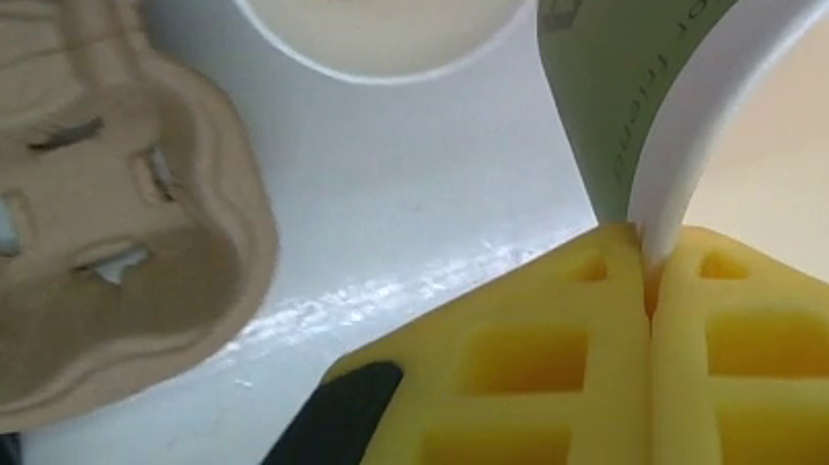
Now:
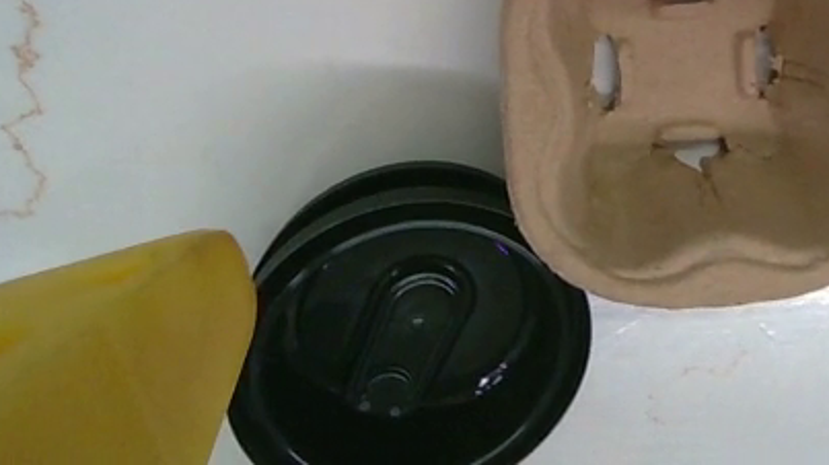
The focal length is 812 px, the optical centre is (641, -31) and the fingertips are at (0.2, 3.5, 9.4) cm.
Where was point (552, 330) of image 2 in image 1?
out of view
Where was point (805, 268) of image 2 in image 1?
[189, 346]
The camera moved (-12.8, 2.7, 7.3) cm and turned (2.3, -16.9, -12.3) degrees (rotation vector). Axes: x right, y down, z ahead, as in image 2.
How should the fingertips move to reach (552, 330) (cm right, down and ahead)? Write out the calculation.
In image 1: out of view, so can't triangulate
Depth by eye ≈ 22.2 cm
Right of the camera = (x - centre x) * depth / focal length = (552 - 641) * 22.2 / 812 = -2.4 cm
Down from the camera = (y - centre y) * depth / focal length = (330 - (-31)) * 22.2 / 812 = 9.9 cm
Offset = (right, down, depth) - fingertips = (-2.4, 9.9, 22.2) - (0.2, 3.5, 9.4) = (-2.6, 6.4, 12.8) cm
Between the fingers? no
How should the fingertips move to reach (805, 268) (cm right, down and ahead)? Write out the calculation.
In image 1: (189, 346)
Lens distortion: small
Corrected for the turn = (189, 346) rotated by (-2.3, 16.9, 12.3) degrees = (396, 268)
Disparity in x = 396 - 805 = -409 px
Pixels from centre = 396 - 641 = -245 px
Depth = (focal length * move right - pixels from centre * move ahead) / disparity = (812 * (-12.8) - (-245) * 7.3) / (-409) = (-10393.6 - (-1788.5)) / (-409) = -8605.1 / (-409) = 21.0 cm
Right of the camera = (x - centre x) * depth / focal length = (805 - 641) * 21.0 / 812 = 4.2 cm
Down from the camera = (y - centre y) * depth / focal length = (268 - (-31)) * 21.0 / 812 = 7.7 cm
Offset = (right, down, depth) - fingertips = (4.2, 7.7, 21.0) - (0.2, 3.5, 9.4) = (4.0, 4.2, 11.6) cm
Between the fingers? no
